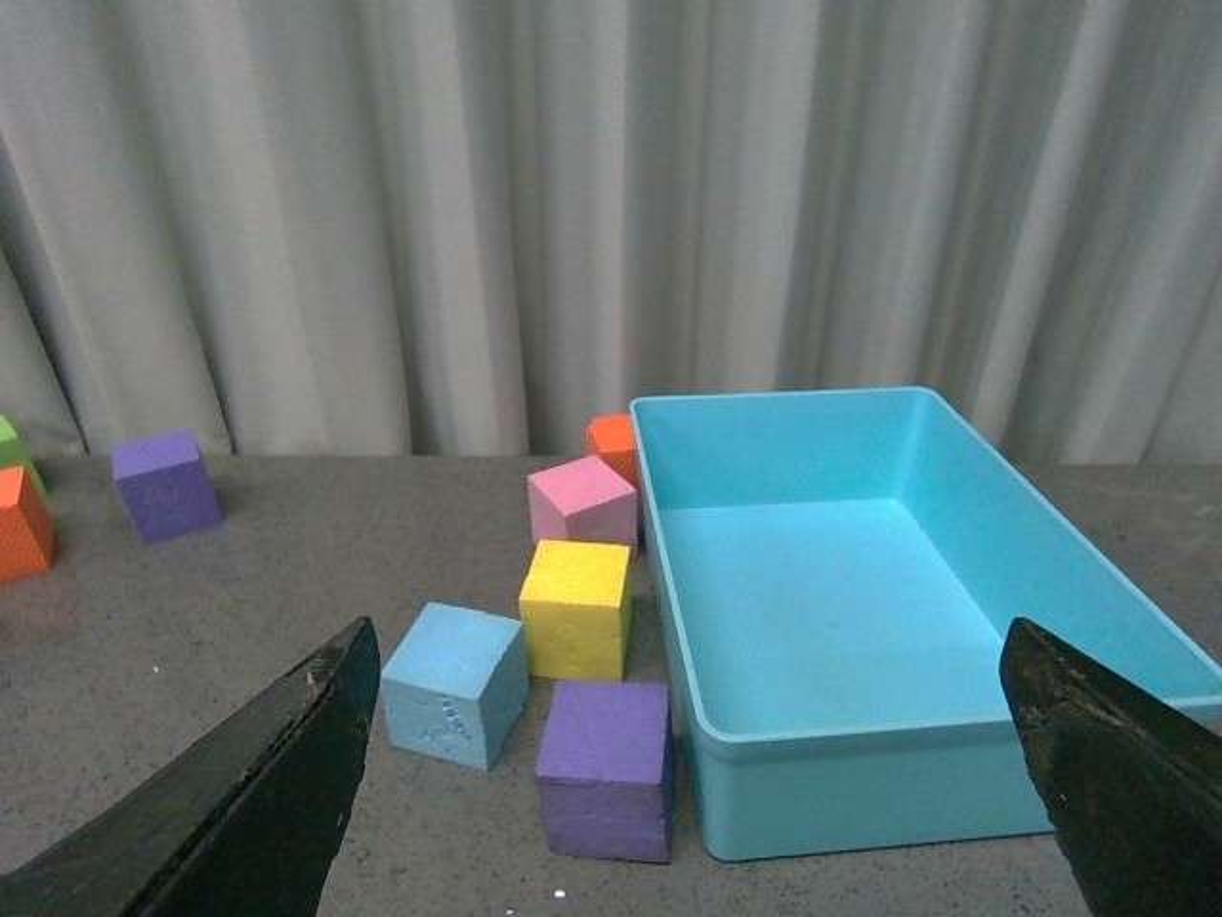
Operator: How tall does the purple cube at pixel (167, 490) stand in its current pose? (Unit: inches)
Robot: about 2.6 inches
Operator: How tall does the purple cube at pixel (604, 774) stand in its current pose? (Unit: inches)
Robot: about 2.4 inches
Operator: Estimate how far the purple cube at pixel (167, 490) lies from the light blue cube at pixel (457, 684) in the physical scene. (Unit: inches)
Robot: about 13.5 inches
